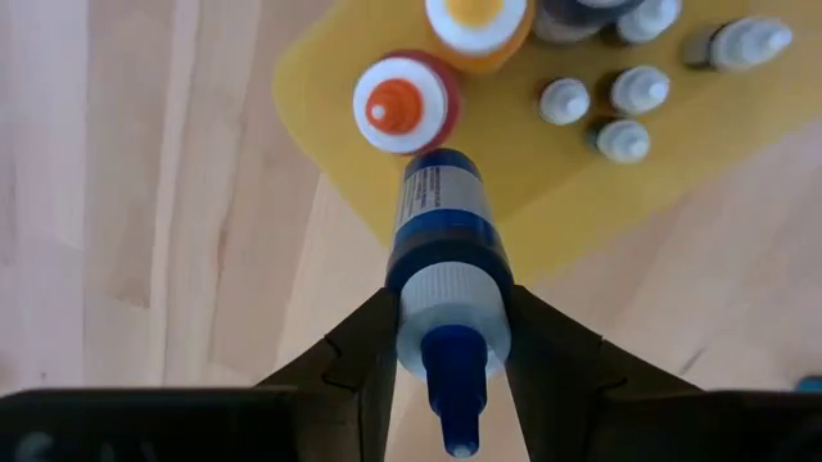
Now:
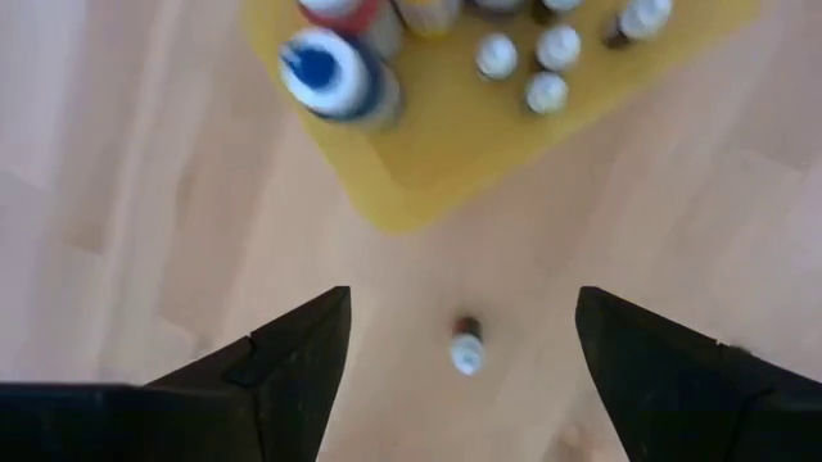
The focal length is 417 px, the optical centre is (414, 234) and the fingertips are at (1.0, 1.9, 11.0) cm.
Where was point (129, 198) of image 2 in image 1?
[165, 254]
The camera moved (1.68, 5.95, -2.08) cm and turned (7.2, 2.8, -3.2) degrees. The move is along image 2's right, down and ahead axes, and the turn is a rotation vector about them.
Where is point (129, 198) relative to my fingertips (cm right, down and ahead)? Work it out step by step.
Same point in image 1: (165, 254)
Lens distortion: small
With the camera's turn undone = (165, 254) rotated by (-7.2, -2.8, 3.2) degrees = (131, 293)
Parallax in y = 293 - 198 = 95 px
Pixels from centre = 293 - 234 = 59 px
Depth = (focal length * move down - pixels from centre * move ahead) / parallax = (417 * 5.95 - 59 * (-2.08)) / 95 = (2481.15 - (-122.72)) / 95 = 2603.87 / 95 = 27.4 cm
Right of the camera ≈ -19.0 cm
Down from the camera ≈ -2.4 cm
Offset = (right, down, depth) - fingertips = (-19.0, -2.4, 27.4) - (1.0, 1.9, 11.0) = (-20.0, -4.3, 16.4) cm
Between the fingers? no
